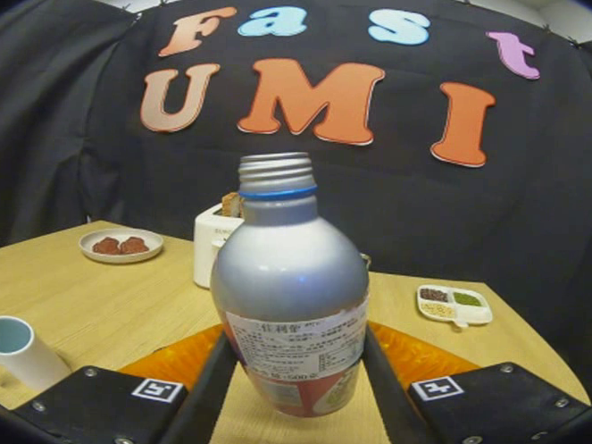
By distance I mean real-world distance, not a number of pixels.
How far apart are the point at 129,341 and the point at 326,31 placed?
95.2 cm

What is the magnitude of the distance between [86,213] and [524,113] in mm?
1503

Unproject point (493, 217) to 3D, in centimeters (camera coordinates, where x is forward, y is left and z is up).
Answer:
(71.4, -57.5, 1.7)

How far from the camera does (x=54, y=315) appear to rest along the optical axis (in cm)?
31.0

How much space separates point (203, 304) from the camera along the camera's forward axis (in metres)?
0.468

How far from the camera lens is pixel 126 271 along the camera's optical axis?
0.517 meters

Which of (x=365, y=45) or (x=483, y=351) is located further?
(x=365, y=45)

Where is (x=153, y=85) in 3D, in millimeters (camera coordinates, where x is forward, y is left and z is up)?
(807, 484, 536)

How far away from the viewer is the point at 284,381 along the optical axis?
0.111 m

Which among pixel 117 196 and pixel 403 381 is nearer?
pixel 403 381

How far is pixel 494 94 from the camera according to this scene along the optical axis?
62.5cm

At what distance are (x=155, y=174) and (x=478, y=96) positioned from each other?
103.4 cm

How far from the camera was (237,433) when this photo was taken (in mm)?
211

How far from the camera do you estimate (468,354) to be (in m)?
0.379

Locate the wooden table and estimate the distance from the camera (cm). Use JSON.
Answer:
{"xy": [87, 303], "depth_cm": 37.4}

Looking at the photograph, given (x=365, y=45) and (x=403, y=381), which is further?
(x=365, y=45)

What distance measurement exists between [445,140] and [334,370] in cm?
77.6

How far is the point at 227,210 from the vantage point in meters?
0.550
